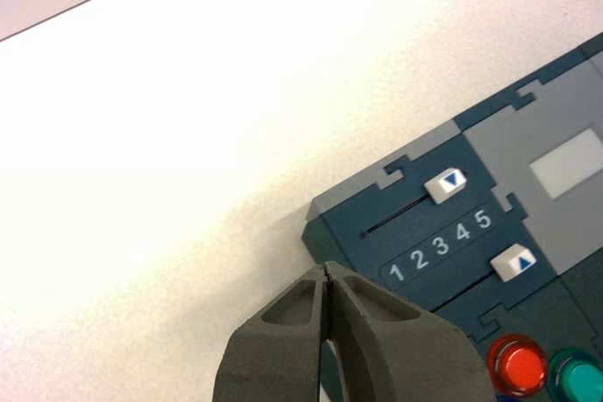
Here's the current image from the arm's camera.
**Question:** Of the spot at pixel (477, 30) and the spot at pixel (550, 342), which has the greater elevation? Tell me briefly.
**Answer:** It's the spot at pixel (550, 342).

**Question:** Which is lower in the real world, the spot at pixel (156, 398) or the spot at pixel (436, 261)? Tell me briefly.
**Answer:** The spot at pixel (156, 398) is lower.

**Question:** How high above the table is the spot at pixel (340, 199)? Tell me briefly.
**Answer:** It's 8.6 cm up.

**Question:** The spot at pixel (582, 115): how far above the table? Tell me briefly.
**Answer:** It's 8.5 cm up.

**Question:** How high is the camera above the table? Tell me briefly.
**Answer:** It's 29.9 cm up.

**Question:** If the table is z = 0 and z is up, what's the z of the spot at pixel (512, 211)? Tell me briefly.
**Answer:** Its height is 8.5 cm.

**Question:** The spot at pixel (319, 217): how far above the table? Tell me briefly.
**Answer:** It's 8.5 cm up.

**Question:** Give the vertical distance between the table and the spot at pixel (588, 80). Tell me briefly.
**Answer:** Its height is 8.5 cm.

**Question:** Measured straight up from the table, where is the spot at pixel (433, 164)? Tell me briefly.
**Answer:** It's 8.6 cm up.

